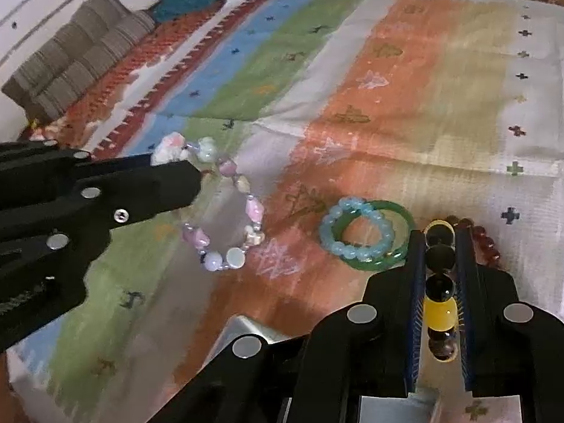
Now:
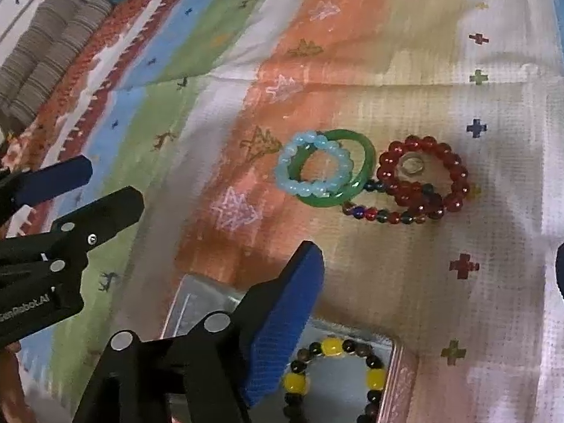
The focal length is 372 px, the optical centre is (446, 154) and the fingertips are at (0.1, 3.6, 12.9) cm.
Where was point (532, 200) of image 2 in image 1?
[554, 284]
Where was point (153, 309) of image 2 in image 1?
[179, 338]
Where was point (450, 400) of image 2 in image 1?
out of view
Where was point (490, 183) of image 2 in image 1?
[519, 266]
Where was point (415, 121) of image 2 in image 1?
[455, 202]
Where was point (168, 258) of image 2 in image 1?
[203, 293]
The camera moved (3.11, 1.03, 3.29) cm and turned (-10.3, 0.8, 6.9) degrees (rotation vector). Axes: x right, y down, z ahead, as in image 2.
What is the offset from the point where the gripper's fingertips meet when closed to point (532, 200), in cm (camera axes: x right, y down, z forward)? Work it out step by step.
Match in image 1: (554, 284)
Lens distortion: too large to triangulate
Depth ≈ 26.2 cm
Right of the camera ≈ 6.3 cm
Down from the camera ≈ 3.3 cm
Offset = (right, down, depth) - fingertips = (6.3, 3.3, 26.2) - (0.1, 3.6, 12.9) = (6.2, -0.3, 13.3) cm
If I closed now, would that point be between the fingertips? no
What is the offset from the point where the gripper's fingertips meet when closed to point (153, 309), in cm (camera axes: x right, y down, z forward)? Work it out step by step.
Match in image 1: (179, 338)
Lens distortion: too large to triangulate
Depth ≈ 21.1 cm
Right of the camera ≈ -23.7 cm
Down from the camera ≈ 12.6 cm
Offset = (right, down, depth) - fingertips = (-23.7, 12.6, 21.1) - (0.1, 3.6, 12.9) = (-23.8, 9.0, 8.2) cm
If I closed now, would that point be between the fingertips? no
